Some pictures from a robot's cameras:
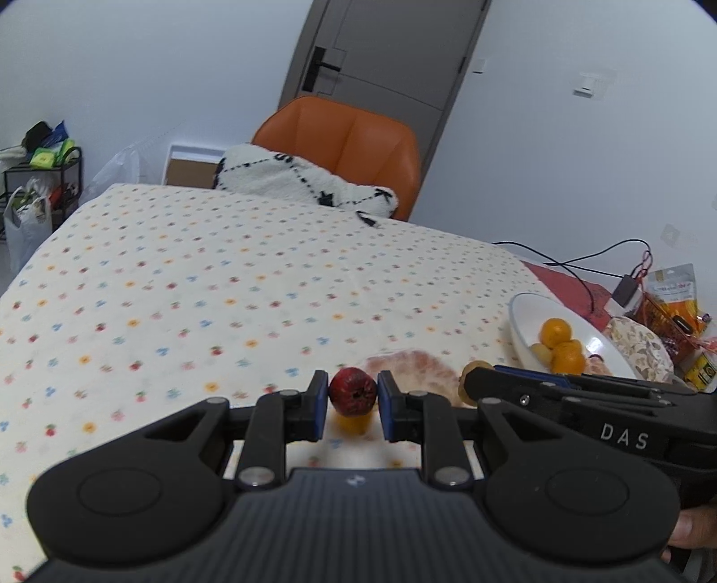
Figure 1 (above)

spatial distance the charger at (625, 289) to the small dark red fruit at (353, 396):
74.7 cm
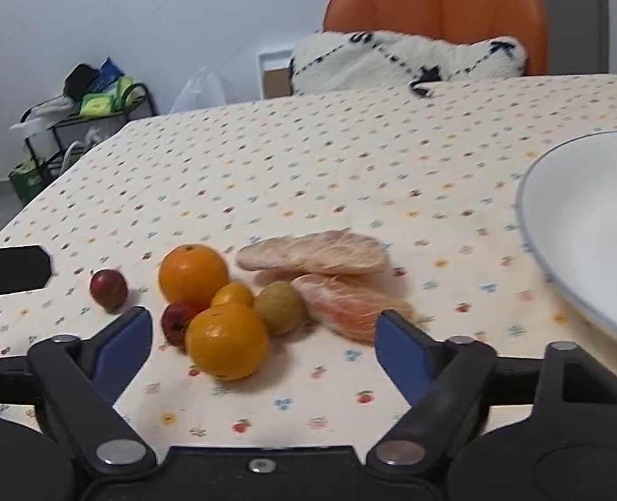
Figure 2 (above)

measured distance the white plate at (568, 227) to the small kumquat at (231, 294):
20.1 cm
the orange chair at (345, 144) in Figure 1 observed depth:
90.4 cm
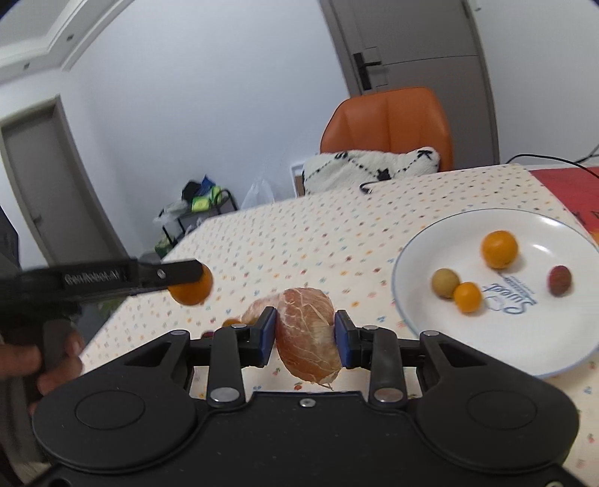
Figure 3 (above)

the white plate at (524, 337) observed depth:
16.3 cm
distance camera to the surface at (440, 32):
113.7 cm
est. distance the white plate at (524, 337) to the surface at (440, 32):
176.4 cm
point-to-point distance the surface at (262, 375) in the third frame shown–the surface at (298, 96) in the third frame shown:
171.6 cm
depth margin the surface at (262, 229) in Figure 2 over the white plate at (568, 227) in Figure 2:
8.2 cm
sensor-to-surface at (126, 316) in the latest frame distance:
38.1 cm
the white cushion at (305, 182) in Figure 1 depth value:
80.3 cm
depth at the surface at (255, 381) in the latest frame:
22.4 cm
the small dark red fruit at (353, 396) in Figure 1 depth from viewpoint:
14.4 cm
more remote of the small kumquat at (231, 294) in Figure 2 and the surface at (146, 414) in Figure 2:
the small kumquat at (231, 294) in Figure 2
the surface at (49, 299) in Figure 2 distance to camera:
31.0 cm
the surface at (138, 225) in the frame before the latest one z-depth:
37.4 cm
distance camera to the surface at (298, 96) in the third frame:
157.6 cm
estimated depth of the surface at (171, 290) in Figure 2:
26.5 cm
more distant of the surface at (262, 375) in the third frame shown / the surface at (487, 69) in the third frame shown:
the surface at (487, 69) in the third frame shown
